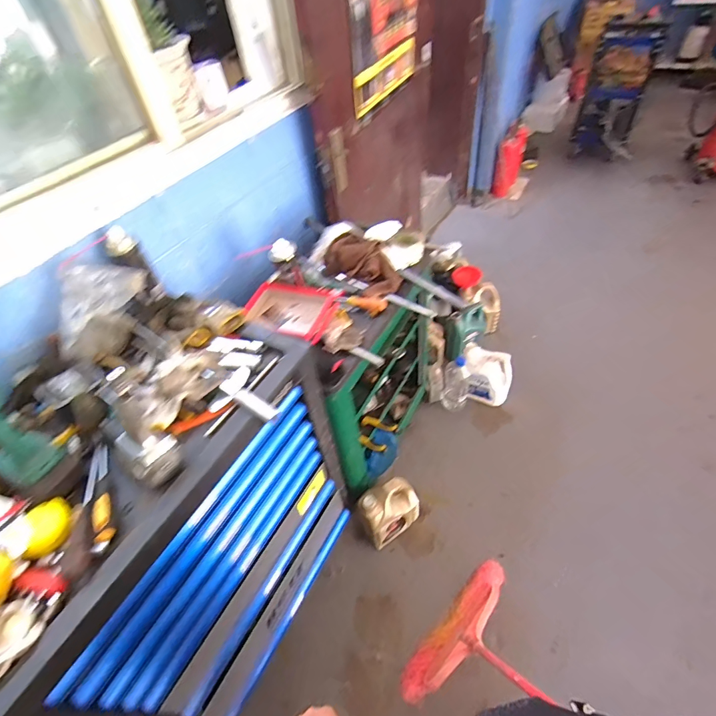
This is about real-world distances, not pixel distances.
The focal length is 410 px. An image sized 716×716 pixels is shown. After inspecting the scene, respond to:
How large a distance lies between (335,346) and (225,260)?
1.470ft

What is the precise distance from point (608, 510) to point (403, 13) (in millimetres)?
1941

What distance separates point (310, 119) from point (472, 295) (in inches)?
44.29

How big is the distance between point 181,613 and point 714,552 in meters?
1.615

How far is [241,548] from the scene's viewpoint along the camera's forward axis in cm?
86.5

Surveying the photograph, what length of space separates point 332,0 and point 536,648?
1.980m

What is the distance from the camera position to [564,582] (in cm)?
137.1

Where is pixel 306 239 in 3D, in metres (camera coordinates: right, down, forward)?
(-0.185, -0.425, 1.460)

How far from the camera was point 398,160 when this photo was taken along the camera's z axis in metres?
1.810

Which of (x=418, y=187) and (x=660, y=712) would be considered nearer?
(x=660, y=712)

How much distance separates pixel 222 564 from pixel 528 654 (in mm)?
1033

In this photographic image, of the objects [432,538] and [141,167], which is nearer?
[141,167]

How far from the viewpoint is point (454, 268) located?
2.056 m

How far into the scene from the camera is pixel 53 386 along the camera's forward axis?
0.700 m

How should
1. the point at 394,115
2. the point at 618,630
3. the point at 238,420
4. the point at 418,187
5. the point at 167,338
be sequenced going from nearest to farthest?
the point at 238,420
the point at 167,338
the point at 618,630
the point at 394,115
the point at 418,187

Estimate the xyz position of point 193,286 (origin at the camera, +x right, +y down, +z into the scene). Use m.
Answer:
(-0.447, -0.194, 1.102)

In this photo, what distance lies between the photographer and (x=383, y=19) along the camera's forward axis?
1283mm

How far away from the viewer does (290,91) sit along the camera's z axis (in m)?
1.179

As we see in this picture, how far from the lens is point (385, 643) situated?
1295 mm

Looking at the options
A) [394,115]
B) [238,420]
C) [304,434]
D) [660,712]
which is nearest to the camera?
[238,420]

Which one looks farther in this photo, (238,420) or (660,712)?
(660,712)

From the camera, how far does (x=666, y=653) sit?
1.223m

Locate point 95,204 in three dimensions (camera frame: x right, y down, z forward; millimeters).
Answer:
(-552, -322, 849)
